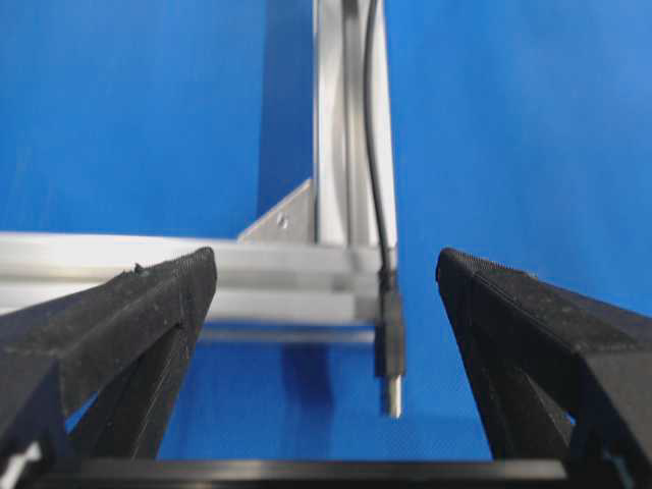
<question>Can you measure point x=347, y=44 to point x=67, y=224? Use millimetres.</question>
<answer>140 millimetres</answer>
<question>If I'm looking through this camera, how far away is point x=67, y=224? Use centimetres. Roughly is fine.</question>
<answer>26 centimetres</answer>
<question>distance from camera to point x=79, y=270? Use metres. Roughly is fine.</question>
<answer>0.22 metres</answer>
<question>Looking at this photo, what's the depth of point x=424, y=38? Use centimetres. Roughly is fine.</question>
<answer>33 centimetres</answer>
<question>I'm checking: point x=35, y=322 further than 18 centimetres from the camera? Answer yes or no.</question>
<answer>no</answer>
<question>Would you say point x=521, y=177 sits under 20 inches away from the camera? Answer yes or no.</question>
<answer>yes</answer>
